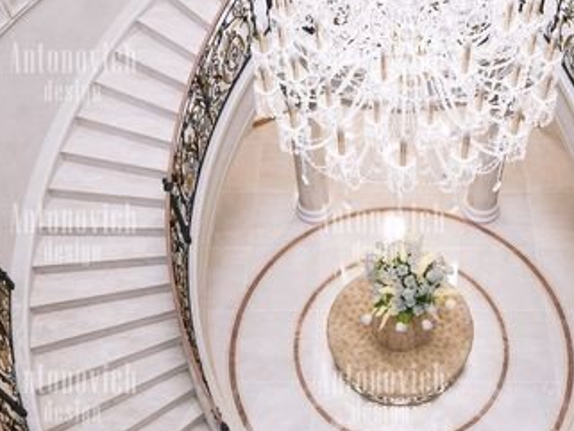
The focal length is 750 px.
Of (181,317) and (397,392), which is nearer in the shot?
(181,317)

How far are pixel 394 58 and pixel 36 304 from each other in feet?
14.4

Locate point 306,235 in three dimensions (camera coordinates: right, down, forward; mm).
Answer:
(273, 266, 10136)

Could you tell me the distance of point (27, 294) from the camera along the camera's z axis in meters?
7.44

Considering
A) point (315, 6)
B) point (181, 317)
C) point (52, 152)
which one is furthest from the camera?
point (52, 152)

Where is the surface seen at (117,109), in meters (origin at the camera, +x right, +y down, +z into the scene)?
(-1.78, -1.12, 8.32)

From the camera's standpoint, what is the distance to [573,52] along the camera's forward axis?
7.57 metres

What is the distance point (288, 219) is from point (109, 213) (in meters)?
3.04

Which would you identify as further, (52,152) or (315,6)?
(52,152)

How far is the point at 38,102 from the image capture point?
25.7 feet

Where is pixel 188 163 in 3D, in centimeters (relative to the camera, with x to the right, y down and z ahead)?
(-94, -50, 748)

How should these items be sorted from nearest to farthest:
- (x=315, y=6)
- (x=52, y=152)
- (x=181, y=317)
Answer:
(x=315, y=6) → (x=181, y=317) → (x=52, y=152)

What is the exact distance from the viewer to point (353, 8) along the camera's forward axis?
4886 mm

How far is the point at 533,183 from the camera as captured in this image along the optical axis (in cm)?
1028

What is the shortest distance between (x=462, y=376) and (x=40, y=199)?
4928 millimetres

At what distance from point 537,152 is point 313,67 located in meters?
5.99

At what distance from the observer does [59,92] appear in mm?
8104

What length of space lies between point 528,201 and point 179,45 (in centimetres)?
504

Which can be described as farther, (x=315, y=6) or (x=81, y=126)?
(x=81, y=126)

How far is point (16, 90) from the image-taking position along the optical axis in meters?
7.47

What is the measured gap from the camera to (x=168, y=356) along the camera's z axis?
24.6 feet

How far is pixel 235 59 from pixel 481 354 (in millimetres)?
4372

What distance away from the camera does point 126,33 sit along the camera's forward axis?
339 inches
